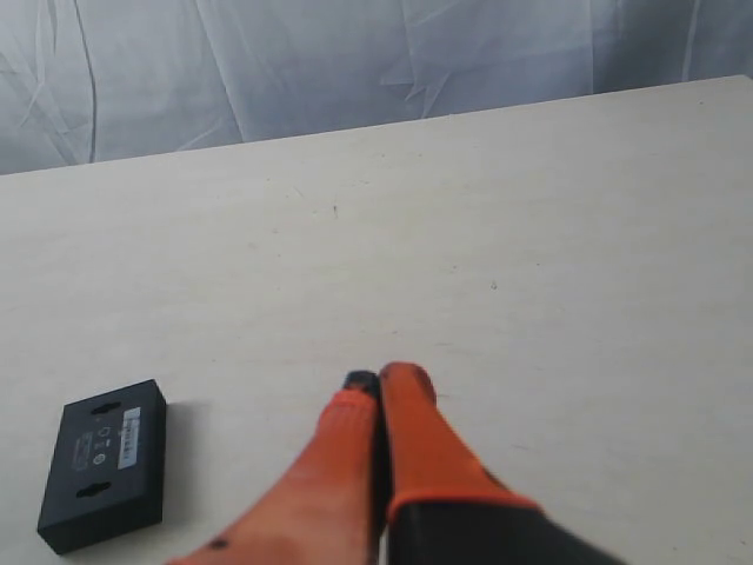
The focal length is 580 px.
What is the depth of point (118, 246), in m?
0.54
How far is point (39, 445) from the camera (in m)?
0.35
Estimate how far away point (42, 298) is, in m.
0.49
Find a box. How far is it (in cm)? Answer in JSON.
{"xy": [104, 465], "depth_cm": 30.2}
